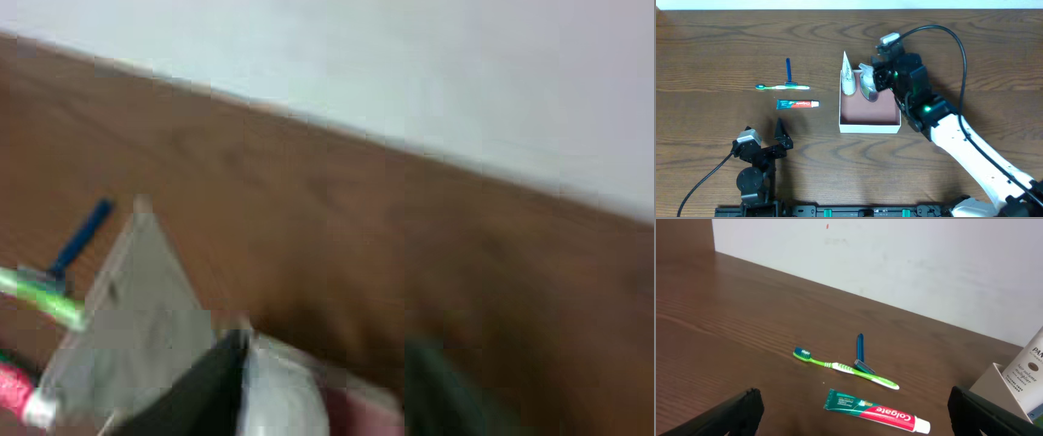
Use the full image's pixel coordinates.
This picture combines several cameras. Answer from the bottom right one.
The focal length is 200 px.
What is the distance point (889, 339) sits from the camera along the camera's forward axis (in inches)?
17.83

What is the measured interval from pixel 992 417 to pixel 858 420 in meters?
0.22

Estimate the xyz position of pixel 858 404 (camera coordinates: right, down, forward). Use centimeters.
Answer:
(1.1, 10.4, 26.6)

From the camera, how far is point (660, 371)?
25.2 centimetres

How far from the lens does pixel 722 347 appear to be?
0.31 meters

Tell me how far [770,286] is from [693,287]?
16.4 centimetres

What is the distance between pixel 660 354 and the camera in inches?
10.71

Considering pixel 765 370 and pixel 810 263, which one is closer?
pixel 765 370

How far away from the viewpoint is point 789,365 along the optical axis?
0.32 meters

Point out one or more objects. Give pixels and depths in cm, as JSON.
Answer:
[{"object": "toothbrush", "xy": [846, 368], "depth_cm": 32.9}, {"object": "razor", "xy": [860, 349], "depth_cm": 38.6}, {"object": "toothpaste", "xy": [877, 411], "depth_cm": 26.4}]

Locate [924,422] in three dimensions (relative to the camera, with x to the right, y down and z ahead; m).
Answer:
(0.100, 0.128, 0.266)

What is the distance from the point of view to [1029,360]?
0.770 feet

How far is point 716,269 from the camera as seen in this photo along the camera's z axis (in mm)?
535

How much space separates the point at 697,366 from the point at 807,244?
1.416 ft

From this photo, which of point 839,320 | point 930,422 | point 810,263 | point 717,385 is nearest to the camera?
point 717,385

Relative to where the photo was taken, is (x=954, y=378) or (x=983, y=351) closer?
(x=954, y=378)

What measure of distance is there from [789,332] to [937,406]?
0.29m

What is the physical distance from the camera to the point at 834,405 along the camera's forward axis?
0.27 m
